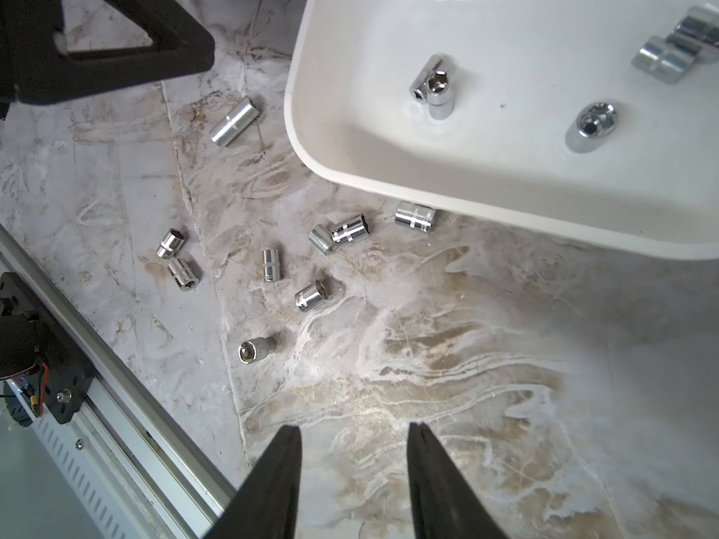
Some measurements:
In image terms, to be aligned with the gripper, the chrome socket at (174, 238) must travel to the right.
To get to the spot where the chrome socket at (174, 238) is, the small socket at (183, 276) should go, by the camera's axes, 0.5 inches left, 1.3 inches up and 0.3 inches forward.
